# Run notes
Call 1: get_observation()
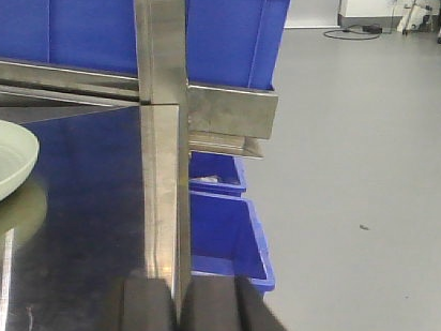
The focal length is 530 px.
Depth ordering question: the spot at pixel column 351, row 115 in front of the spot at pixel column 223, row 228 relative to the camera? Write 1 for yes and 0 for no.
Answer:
0
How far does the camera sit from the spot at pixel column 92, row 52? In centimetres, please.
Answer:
I'd say 73.6 cm.
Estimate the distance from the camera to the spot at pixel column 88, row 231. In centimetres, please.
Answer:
Looks like 40.3 cm.
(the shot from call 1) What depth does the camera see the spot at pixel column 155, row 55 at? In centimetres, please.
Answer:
About 67.9 cm.
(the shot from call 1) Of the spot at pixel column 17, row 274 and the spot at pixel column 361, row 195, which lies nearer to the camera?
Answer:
The spot at pixel column 17, row 274, I think.
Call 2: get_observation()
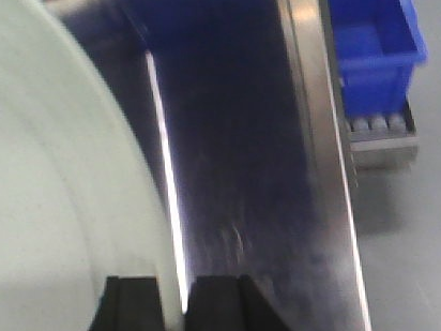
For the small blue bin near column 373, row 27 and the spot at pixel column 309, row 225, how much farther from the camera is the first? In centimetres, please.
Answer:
Roughly 89.4 cm farther from the camera.
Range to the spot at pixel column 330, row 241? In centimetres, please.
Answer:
About 34.1 cm.
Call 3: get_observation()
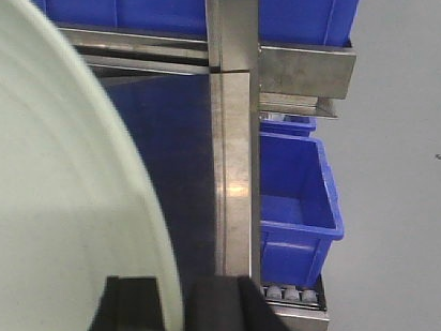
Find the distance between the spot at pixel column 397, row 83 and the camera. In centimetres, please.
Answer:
219.8 cm or so.
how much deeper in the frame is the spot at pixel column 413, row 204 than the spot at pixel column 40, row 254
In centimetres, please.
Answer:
Approximately 149.4 cm.
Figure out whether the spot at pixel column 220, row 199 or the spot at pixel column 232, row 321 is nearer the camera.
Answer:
The spot at pixel column 232, row 321 is closest.
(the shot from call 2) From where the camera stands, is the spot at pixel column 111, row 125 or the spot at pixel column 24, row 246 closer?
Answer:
The spot at pixel column 111, row 125 is closest.
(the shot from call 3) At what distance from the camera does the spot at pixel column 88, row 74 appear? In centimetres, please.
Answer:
Roughly 11.1 cm from the viewpoint.
